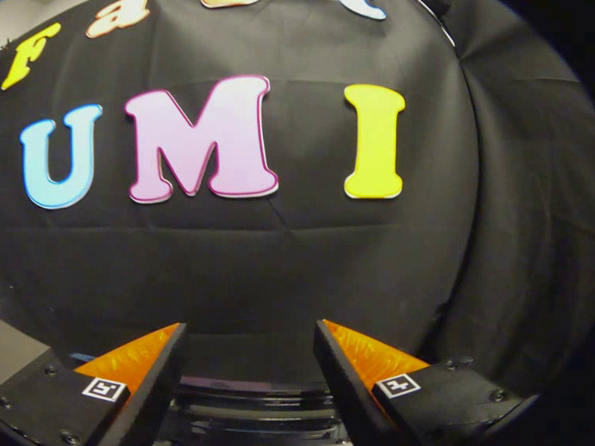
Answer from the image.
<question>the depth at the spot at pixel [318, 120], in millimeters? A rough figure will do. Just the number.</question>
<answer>560</answer>
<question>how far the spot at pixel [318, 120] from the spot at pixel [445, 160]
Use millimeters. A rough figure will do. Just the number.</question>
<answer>407</answer>
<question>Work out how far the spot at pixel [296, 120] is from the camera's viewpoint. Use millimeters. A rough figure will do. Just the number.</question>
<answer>553</answer>
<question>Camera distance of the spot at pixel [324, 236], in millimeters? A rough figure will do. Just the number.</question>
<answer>627</answer>
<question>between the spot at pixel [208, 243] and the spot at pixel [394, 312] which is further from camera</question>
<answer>spot at pixel [394, 312]</answer>
